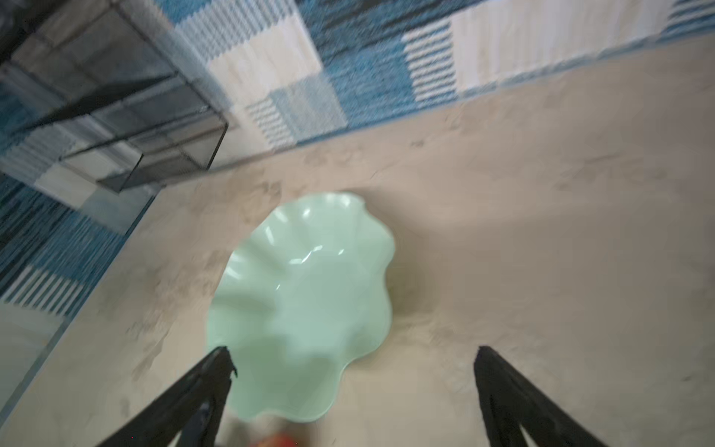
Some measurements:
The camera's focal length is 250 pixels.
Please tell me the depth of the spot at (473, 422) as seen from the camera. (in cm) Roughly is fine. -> It's 20 cm away.
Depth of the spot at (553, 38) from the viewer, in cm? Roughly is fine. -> Somewhere near 36 cm.
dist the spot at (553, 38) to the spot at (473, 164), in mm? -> About 217 mm.
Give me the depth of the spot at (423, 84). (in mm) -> I'd say 440 mm.
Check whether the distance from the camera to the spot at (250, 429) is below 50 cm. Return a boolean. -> true
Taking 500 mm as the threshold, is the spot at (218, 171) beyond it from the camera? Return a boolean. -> true
